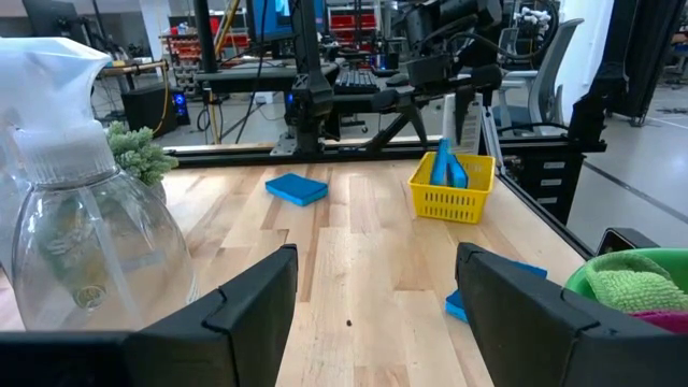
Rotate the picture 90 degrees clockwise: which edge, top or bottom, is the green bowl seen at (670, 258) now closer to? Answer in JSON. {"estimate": "bottom"}
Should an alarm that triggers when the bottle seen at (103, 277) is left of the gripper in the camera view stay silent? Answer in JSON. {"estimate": "no"}
